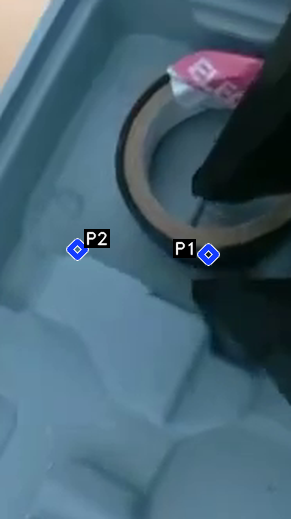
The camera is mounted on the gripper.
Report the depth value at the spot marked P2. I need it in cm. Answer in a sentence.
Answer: It's 11.5 centimeters away.
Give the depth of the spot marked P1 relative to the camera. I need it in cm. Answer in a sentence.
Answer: I'd estimate 9.9 centimeters.
